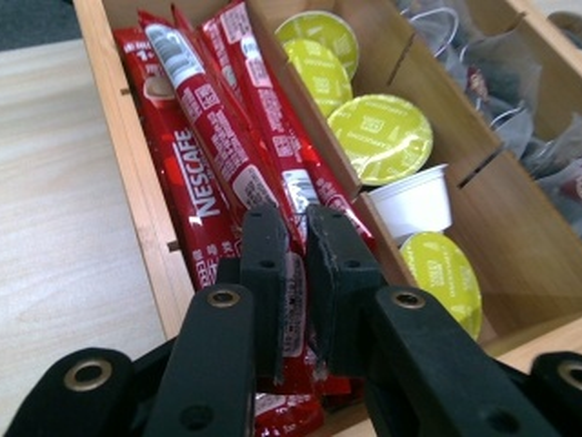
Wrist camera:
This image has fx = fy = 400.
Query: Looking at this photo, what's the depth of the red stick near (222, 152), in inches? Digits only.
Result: 5.3
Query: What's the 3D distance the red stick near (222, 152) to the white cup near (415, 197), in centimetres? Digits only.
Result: 9.1
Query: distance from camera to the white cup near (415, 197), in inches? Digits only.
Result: 7.1
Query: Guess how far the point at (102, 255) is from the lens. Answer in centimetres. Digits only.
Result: 19.4
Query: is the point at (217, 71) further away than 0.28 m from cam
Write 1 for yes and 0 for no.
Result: 0
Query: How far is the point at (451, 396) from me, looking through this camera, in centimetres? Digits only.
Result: 5.4
